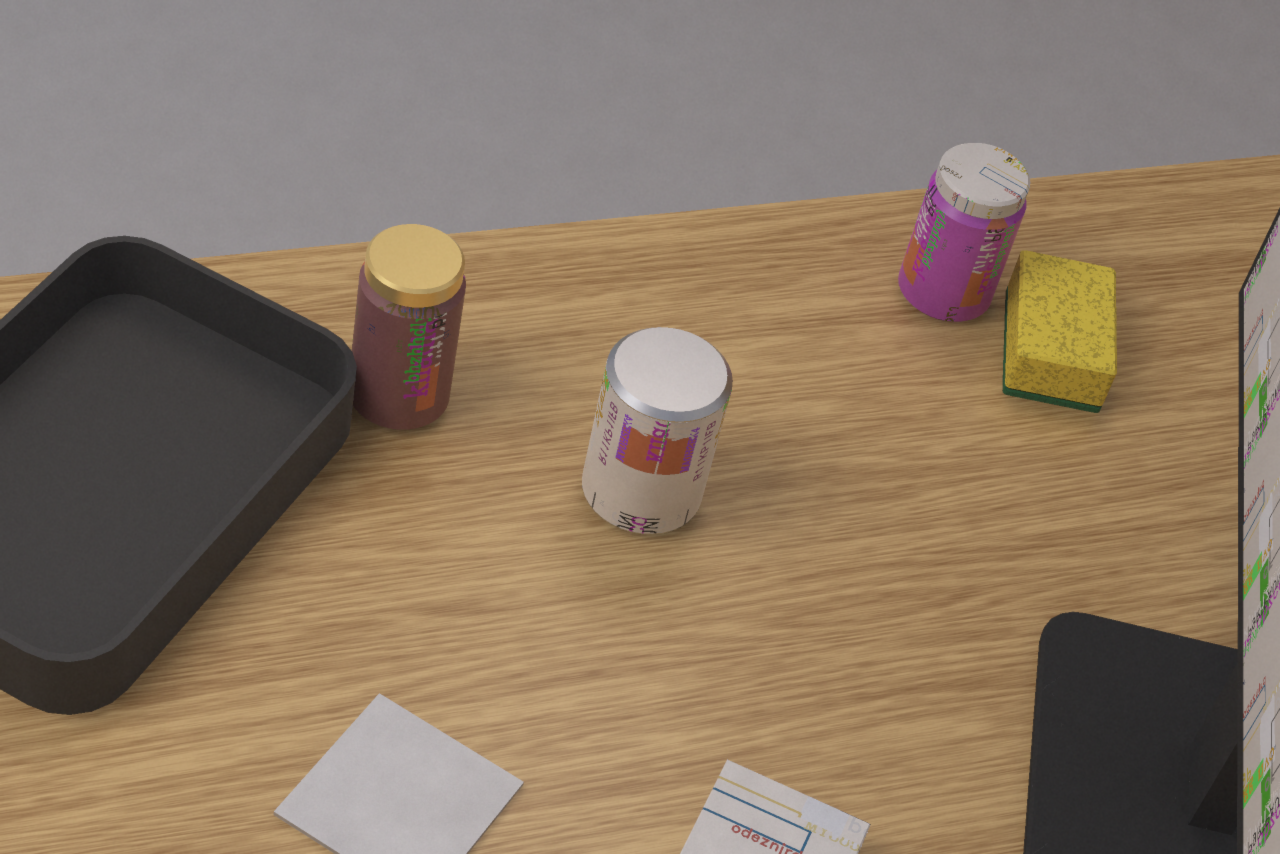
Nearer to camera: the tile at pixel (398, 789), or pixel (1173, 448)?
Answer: the tile at pixel (398, 789)
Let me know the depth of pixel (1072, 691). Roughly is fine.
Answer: 141 centimeters
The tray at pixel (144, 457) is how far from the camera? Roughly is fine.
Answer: 143 centimeters
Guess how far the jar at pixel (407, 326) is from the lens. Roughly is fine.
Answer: 141 centimeters
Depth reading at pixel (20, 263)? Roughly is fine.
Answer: 241 centimeters
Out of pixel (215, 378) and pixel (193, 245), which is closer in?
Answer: pixel (215, 378)
